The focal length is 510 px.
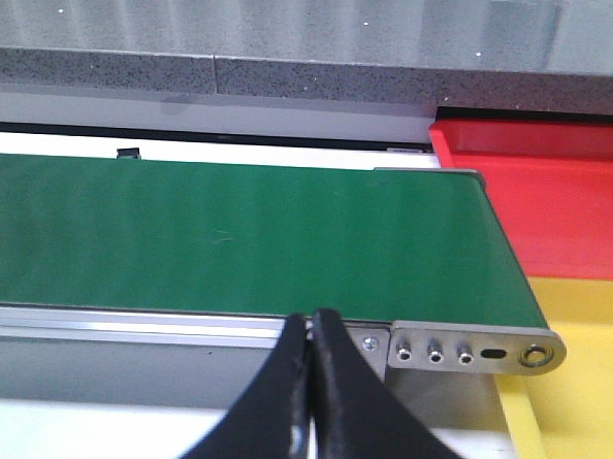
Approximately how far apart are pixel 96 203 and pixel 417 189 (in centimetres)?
20.8

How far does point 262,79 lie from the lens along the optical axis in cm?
49.6

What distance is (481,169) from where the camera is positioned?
0.506m

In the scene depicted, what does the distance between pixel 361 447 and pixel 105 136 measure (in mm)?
566

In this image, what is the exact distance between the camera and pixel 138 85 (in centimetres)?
51.0

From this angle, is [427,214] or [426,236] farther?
[427,214]

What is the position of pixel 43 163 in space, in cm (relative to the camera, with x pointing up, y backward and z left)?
(4.6, -35.9, 18.4)

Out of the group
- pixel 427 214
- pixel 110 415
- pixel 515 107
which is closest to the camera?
pixel 110 415

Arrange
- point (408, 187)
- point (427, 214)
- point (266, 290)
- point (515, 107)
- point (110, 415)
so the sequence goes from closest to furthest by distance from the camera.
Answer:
point (266, 290) < point (110, 415) < point (427, 214) < point (408, 187) < point (515, 107)

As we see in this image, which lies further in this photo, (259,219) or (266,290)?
(259,219)

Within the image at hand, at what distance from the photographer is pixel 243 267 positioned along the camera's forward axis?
0.895 feet

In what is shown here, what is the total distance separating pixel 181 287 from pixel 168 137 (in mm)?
350

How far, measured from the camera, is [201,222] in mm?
307

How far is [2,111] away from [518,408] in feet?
1.889

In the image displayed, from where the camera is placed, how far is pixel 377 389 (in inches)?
3.22

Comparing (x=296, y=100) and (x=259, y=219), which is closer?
(x=259, y=219)

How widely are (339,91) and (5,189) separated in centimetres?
30.0

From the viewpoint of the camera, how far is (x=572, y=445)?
266 mm

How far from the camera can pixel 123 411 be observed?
0.925 ft

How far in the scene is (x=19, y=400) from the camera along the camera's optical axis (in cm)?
28.6

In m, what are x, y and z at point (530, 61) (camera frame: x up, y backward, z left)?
(0.164, -0.494, -0.219)

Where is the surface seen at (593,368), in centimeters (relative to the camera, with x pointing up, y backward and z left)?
(-8.3, -30.7, -17.1)

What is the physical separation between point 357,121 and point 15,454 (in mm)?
412
